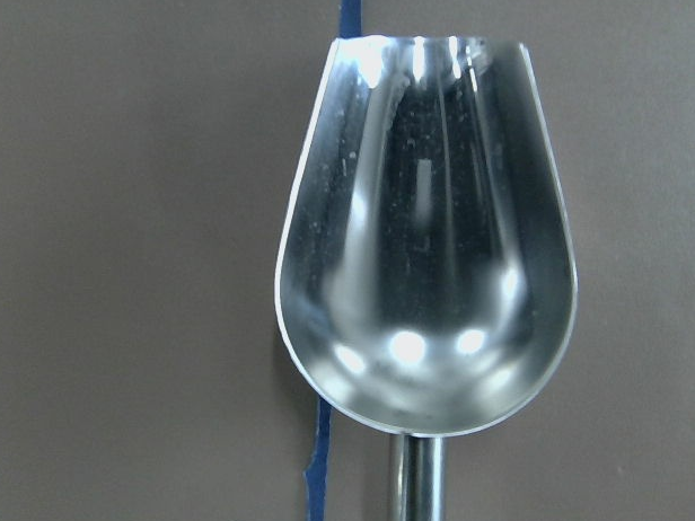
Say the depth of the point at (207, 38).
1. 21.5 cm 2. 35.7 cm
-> 1
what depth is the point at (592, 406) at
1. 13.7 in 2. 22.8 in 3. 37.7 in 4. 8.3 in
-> 4
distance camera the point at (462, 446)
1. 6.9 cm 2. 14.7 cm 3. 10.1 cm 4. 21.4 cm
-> 4
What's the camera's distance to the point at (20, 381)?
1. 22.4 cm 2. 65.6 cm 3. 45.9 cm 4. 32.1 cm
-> 1
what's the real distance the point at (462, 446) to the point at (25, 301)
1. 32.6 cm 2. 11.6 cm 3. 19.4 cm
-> 3
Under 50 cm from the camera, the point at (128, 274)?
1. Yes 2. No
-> 1
